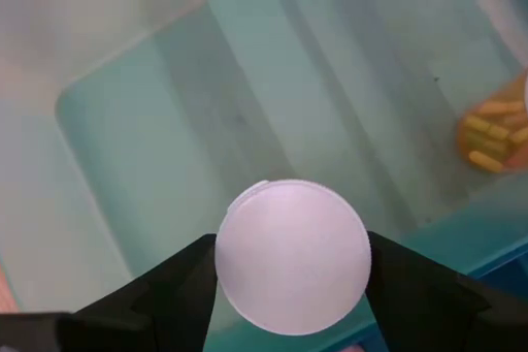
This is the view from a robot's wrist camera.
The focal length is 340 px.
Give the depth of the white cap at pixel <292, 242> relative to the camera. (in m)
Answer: Its depth is about 0.092 m.
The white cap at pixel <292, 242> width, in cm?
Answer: My estimate is 4.3 cm.
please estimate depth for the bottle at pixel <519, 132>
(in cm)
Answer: Maybe 11.9 cm.
